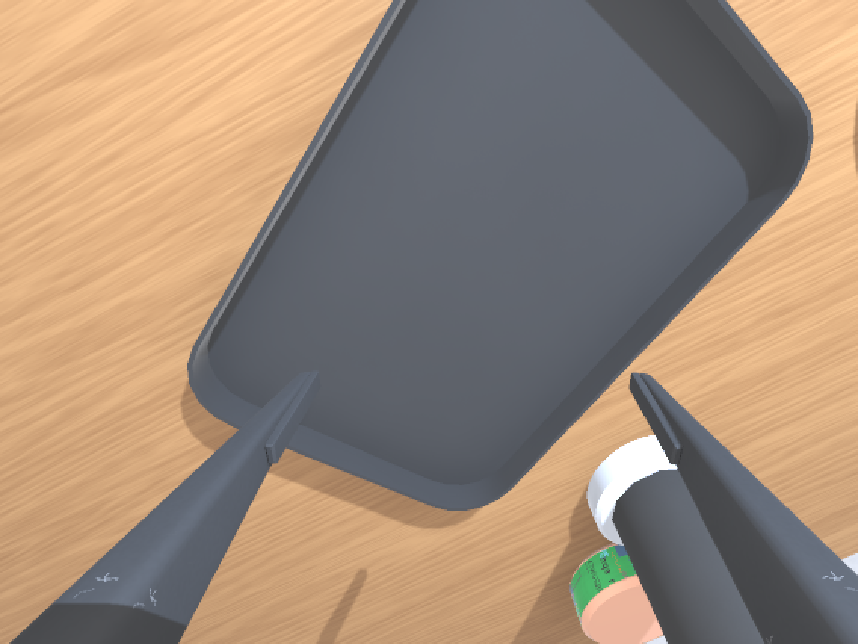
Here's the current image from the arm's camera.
**Question:** wrist cam: the tray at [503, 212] above or below the jaws' center line, how far
Report lengths in cm.
**Answer:** up by 2.0

**Question:** wrist cam: the can above or below the jaws' center line, how far
Report lengths in cm.
**Answer:** down by 25.4

**Question:** wrist cam: pixel [80, 91] above or below the jaws' center line, how far
Report lengths in cm.
**Answer:** up by 7.2

**Question:** wrist cam: pixel [59, 257] above or below the jaws' center line, how far
Report lengths in cm.
**Answer:** up by 0.4

**Question:** Give me the side offset to the can, measured from the fingertips. Report lengths in cm.
**Answer:** right by 9.5

**Question:** Tell me which way, left or right, the TCP should go for the tray.
**Answer:** right

**Question:** Would the gripper still be short of the tray after advancing 20 centimeters in the direction it points? True or false?
**Answer:** false

**Question:** How far forward, along the gripper's axis, is the can from the tips of the jaws? Report lengths in cm. Just the number.
**Answer:** 11.4

